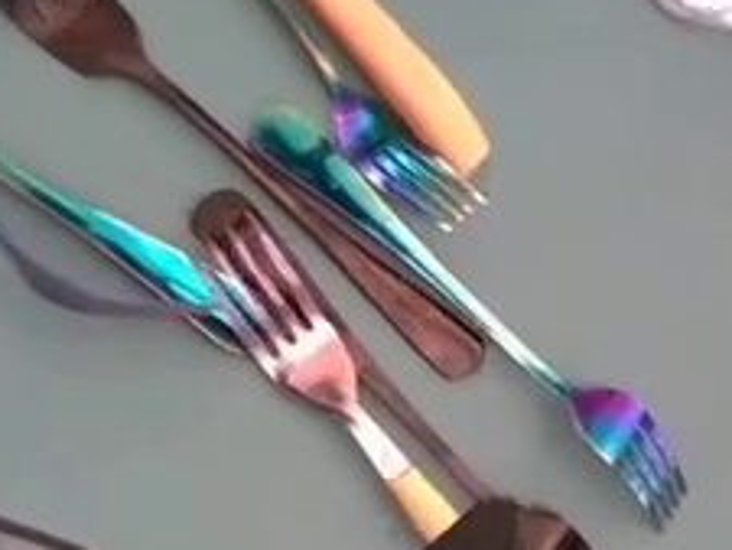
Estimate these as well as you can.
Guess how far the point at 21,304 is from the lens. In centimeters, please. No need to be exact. 31 centimeters
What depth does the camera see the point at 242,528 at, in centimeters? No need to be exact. 32 centimeters
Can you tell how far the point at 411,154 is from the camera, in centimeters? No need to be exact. 36 centimeters
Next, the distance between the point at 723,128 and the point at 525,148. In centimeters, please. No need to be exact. 10 centimeters
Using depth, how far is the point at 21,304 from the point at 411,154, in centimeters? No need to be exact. 13 centimeters
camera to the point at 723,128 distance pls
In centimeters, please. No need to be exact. 42 centimeters
